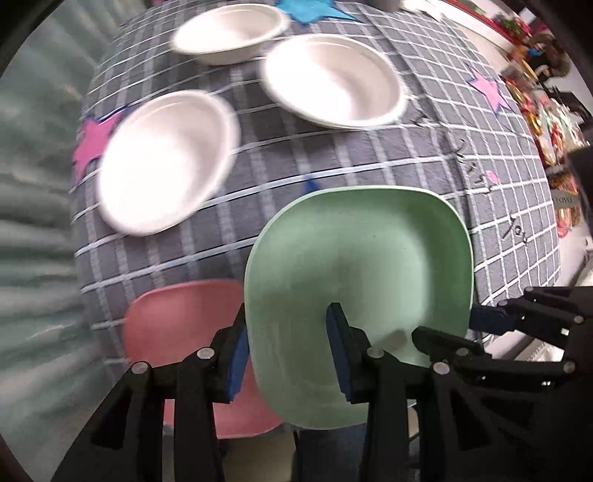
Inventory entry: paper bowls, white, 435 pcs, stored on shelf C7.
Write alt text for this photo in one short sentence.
Black robot grippers near a green plate and a pink plate beside white bowls on a checked tablecloth.
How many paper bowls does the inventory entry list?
435 pcs
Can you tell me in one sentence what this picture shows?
It shows black robot grippers by a green plate and a pink plate at the edge of a table with a grey checked cloth, three white bowls and star-shaped decorations.
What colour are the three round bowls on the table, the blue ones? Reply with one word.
White
Need to know the nearer one: the green plate @ [355, 267] or the point at [129, 190]. Use a full sentence.
Between the green plate @ [355, 267] and the point at [129, 190], the lens is nearest to the green plate @ [355, 267].
